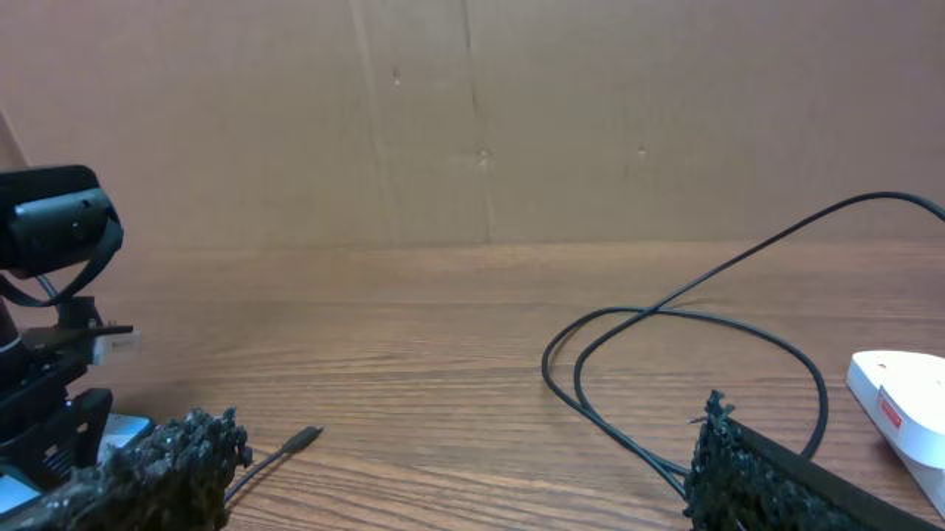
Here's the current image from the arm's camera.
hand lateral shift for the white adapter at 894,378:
right 27.2 cm
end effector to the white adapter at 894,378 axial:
17.7 cm
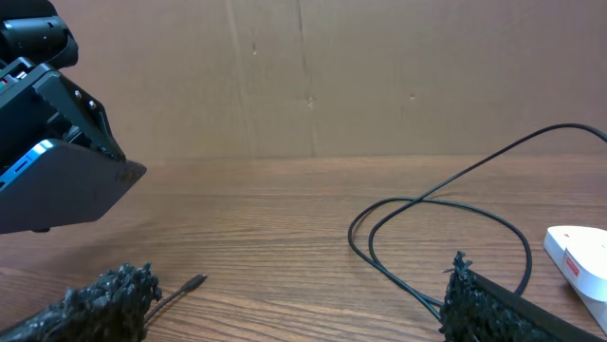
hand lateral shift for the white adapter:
right 27.0 cm
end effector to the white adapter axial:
17.5 cm
